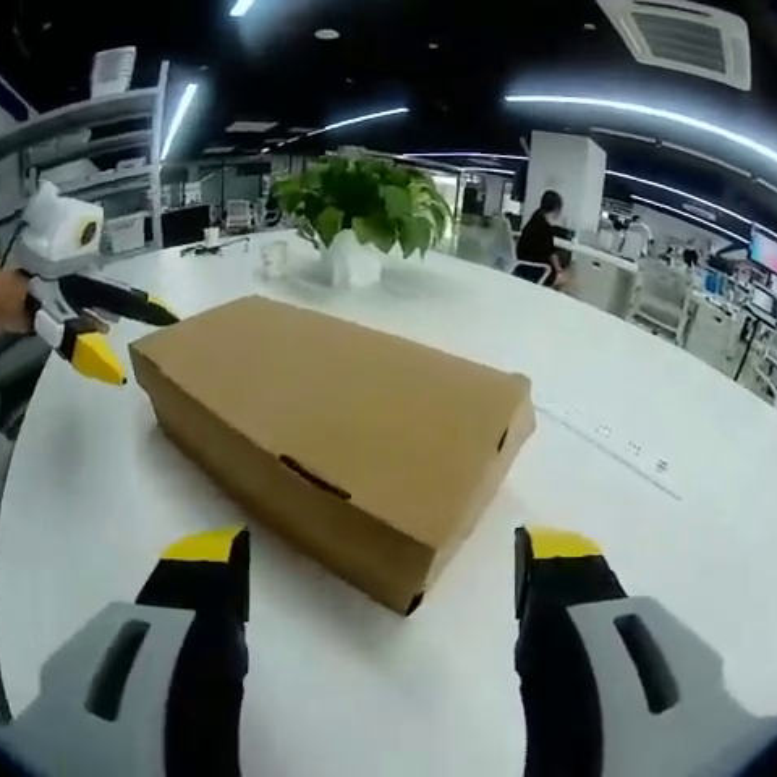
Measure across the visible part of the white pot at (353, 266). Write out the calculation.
True size ~ 13.1 cm
Edges: (321, 259), (381, 259)
Apparent size = 381 - 321 = 60 px
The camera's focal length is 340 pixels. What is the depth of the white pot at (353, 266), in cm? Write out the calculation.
Distance = focal length * true size / apparent size = 340 * 13.1 / 60 = 74.2 cm
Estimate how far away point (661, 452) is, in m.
0.287
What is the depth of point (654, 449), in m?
0.292
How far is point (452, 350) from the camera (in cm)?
47.0
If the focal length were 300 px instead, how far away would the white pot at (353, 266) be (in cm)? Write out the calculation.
Distance = focal length * true size / apparent size = 300 * 13.1 / 60 = 65.5 cm
